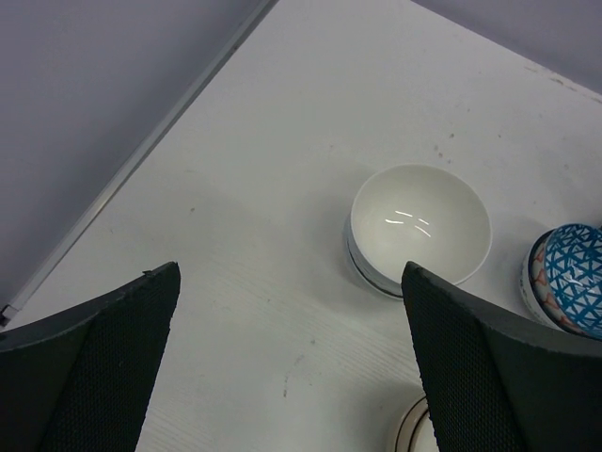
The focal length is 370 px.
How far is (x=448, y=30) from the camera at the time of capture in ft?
1.812

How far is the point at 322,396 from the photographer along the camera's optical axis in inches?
13.91

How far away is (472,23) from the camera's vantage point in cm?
56.2

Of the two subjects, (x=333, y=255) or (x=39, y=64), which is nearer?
(x=39, y=64)

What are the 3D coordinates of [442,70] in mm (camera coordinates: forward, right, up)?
(523, 195, 228)

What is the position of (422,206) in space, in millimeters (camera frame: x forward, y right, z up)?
(337, 107, 20)

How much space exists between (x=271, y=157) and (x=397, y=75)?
223 mm

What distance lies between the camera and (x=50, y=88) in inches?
12.44

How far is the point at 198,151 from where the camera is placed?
1.413ft

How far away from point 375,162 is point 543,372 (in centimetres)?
40.7

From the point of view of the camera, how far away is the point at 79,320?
87 millimetres

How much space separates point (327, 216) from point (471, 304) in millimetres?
327

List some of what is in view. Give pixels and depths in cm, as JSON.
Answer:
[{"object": "pink-patterned bowl", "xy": [534, 278], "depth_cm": 36.2}]

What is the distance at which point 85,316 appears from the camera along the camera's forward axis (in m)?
0.090

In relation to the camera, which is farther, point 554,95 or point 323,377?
point 554,95

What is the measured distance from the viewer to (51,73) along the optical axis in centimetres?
31.0

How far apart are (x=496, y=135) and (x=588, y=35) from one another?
0.198 metres
